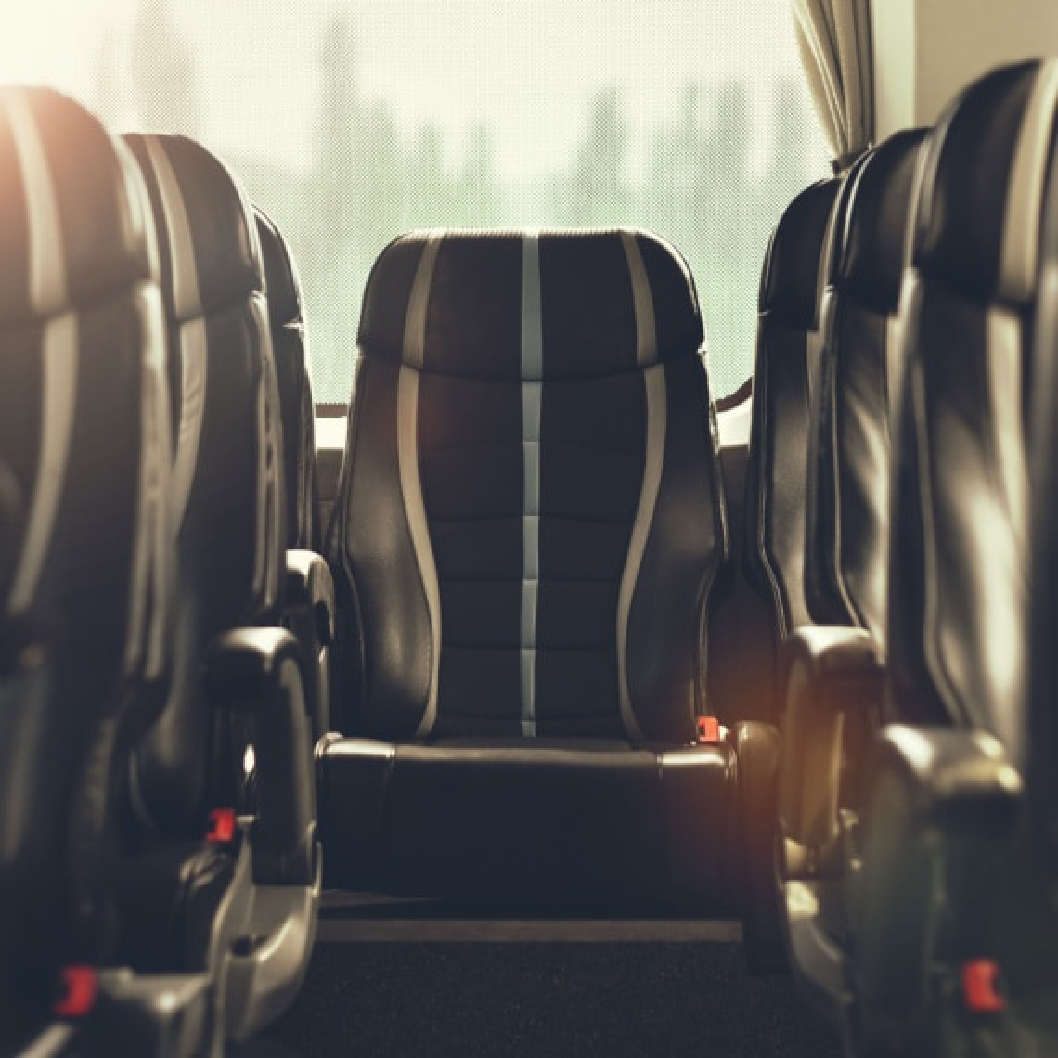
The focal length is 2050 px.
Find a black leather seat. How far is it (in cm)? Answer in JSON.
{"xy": [219, 633], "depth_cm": 202.1}
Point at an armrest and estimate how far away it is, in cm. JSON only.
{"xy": [275, 743], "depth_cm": 203.4}
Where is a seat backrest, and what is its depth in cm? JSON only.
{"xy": [210, 459], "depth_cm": 208.9}
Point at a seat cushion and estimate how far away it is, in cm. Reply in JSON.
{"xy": [531, 819], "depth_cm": 230.9}
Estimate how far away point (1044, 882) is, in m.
1.563
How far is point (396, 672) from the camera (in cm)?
261.6
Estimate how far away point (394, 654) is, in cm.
261.6
